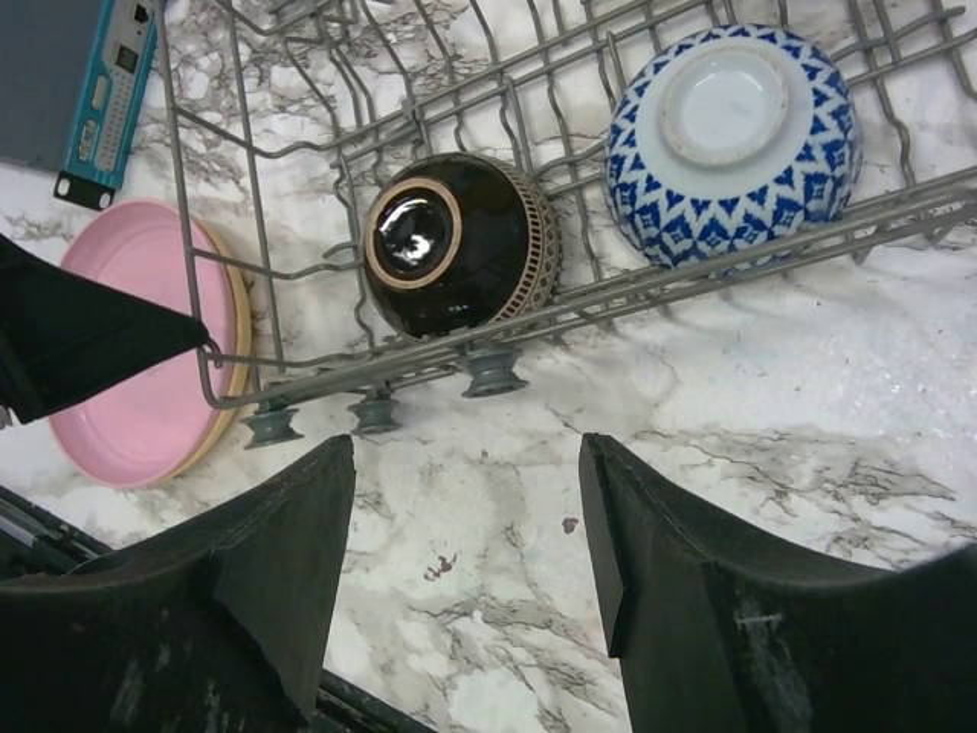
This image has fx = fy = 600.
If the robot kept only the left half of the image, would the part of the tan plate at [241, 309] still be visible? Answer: yes
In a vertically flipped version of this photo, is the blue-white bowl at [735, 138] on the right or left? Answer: right
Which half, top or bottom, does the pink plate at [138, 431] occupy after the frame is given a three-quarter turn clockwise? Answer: bottom
